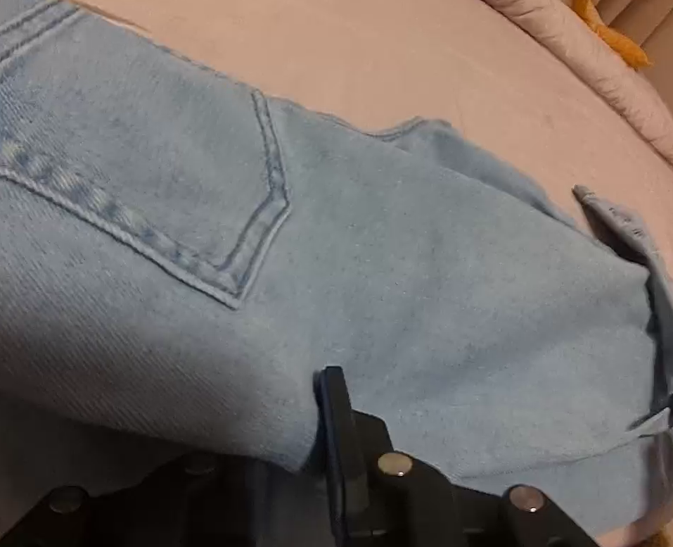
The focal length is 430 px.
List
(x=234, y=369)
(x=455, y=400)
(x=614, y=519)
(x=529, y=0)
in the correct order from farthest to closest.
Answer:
(x=529, y=0), (x=614, y=519), (x=455, y=400), (x=234, y=369)

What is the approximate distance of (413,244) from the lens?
167 mm

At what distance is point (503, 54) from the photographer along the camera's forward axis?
1.402 ft

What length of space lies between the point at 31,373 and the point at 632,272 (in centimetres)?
33.4

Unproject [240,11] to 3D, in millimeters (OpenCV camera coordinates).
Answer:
(-56, -163, 227)

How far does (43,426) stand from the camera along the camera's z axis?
0.300 feet

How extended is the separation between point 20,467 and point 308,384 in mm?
84

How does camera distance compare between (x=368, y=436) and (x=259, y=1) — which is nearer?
(x=368, y=436)

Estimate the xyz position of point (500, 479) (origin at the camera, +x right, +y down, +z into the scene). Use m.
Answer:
(0.070, 0.085, 0.157)

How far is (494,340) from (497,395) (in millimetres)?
24

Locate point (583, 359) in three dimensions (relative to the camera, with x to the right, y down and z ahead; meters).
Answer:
(0.141, 0.048, 0.212)

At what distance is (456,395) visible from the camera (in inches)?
6.28

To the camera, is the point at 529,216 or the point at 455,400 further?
the point at 529,216

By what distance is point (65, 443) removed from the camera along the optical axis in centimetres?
9.3

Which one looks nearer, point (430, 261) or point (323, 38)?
point (430, 261)

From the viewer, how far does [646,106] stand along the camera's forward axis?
2.157 feet

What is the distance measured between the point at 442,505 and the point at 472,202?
0.507 feet

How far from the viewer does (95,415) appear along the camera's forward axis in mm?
73

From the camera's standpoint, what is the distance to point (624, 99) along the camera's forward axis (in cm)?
63.4

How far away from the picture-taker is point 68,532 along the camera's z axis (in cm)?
5.2

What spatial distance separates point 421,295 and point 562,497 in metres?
0.130

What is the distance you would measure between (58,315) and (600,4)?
5.938 feet

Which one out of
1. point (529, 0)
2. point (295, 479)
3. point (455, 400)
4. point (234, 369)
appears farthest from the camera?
point (529, 0)
